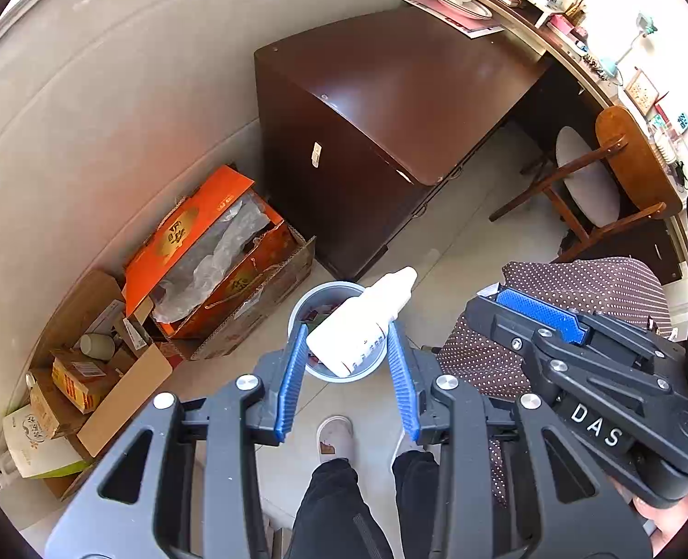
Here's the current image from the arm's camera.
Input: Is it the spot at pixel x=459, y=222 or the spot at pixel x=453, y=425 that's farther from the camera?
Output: spot at pixel x=459, y=222
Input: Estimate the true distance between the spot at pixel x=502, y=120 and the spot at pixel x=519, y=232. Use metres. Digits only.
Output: 0.872
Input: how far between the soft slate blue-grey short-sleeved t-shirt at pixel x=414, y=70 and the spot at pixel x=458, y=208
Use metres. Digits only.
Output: Not visible.
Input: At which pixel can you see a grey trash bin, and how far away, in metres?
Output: x=300, y=304, 0.666 meters
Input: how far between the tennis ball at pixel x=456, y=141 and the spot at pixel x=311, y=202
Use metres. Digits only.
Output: Not in this picture.
